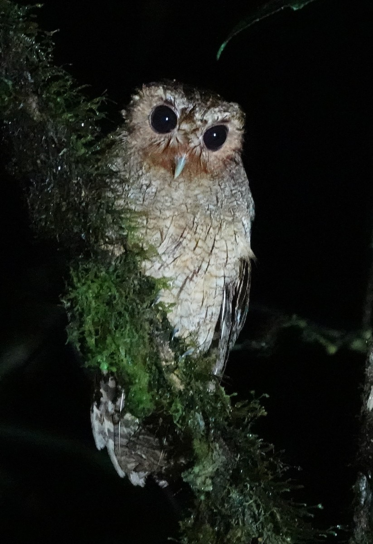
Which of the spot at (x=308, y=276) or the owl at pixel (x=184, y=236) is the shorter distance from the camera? the owl at pixel (x=184, y=236)
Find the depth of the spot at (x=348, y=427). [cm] approximately 41.5 cm
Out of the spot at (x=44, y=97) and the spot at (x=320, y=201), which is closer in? the spot at (x=44, y=97)
